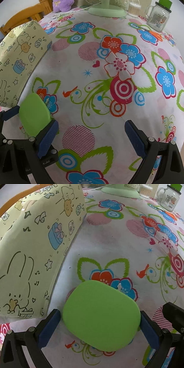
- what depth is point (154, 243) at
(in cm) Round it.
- That's 14 centimetres.
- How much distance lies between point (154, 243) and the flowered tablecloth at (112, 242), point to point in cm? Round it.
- Close to 9 centimetres.
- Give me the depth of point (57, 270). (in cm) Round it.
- Estimated at 12 centimetres.
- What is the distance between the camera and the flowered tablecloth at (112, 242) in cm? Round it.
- Depth: 15 centimetres.
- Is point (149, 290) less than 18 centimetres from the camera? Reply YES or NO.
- YES
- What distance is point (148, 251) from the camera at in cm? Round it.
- The depth is 14 centimetres.
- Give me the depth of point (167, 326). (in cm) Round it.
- 9 centimetres.
